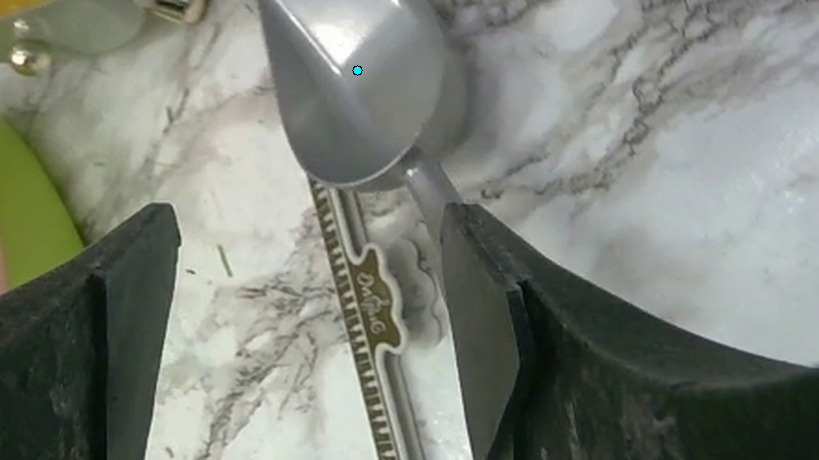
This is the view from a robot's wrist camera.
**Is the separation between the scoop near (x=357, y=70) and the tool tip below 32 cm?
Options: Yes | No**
Yes

